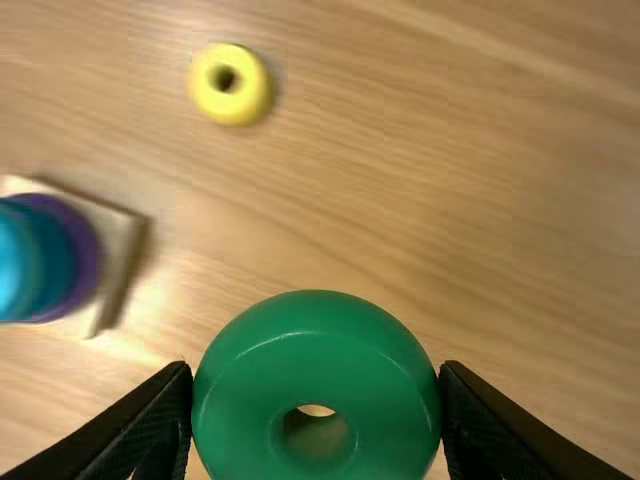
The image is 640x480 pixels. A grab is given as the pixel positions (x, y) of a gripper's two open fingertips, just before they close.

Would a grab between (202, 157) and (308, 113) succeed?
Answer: No

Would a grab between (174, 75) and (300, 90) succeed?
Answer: Yes

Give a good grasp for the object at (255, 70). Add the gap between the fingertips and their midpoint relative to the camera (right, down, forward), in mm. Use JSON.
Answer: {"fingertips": [[190, 119], [279, 61]], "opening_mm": 68, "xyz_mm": [-51, -98, 250]}

